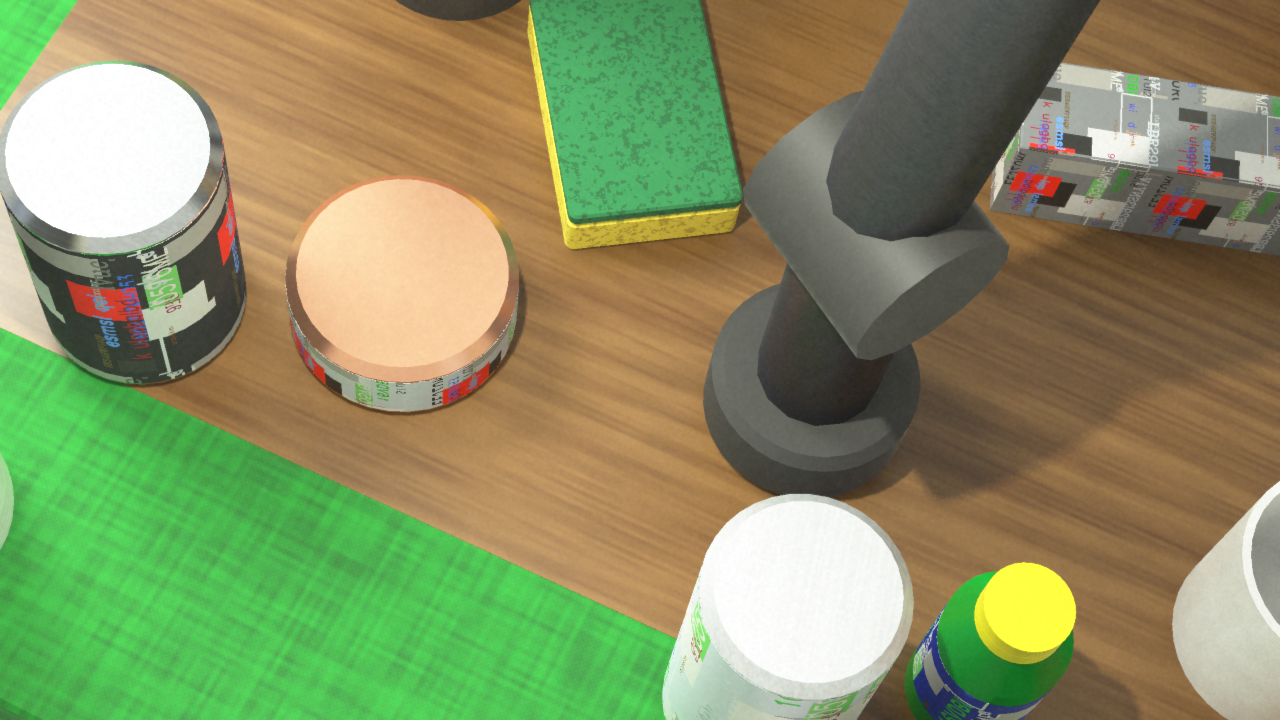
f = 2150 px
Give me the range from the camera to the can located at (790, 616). 649 millimeters
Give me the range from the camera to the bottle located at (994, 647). 692 millimeters
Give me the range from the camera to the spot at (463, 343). 773 millimeters
